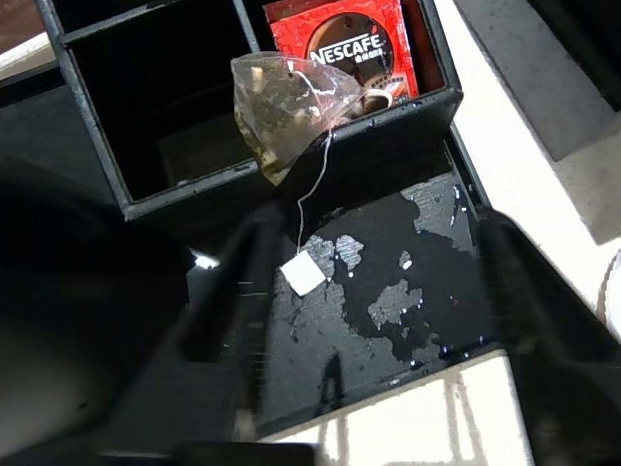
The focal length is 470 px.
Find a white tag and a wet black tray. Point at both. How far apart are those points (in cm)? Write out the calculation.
White tag: pixel (304, 274), depth ≈ 25.9 cm
Wet black tray: pixel (382, 380), depth ≈ 24.8 cm
Offset across the image ≈ 7.0 cm
Depth offset = 25.9 - 24.8 = 1.1 cm
Distance = √(offset across the image² + depth offset²) = √(7.0² + 1.1²) = 7.1 cm
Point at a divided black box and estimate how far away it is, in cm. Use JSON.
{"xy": [166, 193], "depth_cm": 20.9}
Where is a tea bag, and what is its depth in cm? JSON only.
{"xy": [285, 111], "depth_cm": 19.3}
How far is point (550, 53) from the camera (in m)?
0.276
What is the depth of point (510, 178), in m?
0.268
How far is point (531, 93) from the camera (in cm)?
27.3
